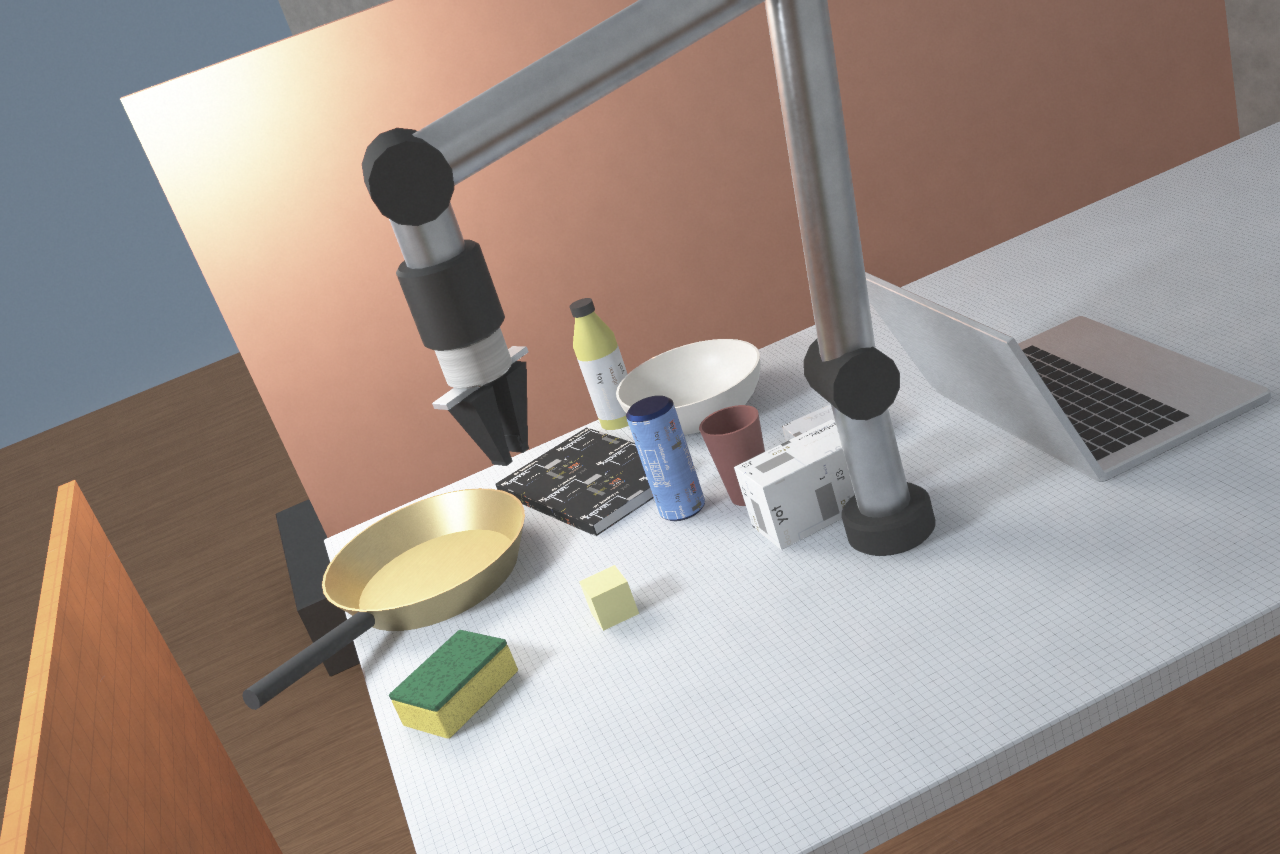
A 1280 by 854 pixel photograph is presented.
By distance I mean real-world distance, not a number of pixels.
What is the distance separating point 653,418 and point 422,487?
702 mm

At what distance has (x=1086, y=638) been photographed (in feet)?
3.609

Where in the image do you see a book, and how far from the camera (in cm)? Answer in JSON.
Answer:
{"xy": [583, 481], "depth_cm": 159.3}

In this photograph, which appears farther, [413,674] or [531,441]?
[531,441]

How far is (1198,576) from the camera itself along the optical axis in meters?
1.126

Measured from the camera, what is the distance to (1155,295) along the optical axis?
1.607m

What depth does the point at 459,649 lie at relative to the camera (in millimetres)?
1300

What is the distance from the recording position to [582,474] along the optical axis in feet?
5.284

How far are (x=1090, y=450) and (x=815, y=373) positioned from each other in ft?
0.988

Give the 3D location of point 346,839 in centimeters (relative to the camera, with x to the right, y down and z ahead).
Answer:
(-58.2, 81.8, 265.5)

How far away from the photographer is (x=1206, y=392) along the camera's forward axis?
1.356 meters

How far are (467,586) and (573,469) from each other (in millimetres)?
267

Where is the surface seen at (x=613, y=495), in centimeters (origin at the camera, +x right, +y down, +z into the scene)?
(-3.0, 7.9, 153.9)

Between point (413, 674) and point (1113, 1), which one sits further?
point (1113, 1)

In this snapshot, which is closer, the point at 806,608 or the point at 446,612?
the point at 806,608

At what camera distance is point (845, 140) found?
1.153 meters

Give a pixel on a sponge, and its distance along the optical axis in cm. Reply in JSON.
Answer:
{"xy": [453, 683], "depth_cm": 125.0}

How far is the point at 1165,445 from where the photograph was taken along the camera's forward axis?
1300 mm

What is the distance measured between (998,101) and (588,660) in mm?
1282
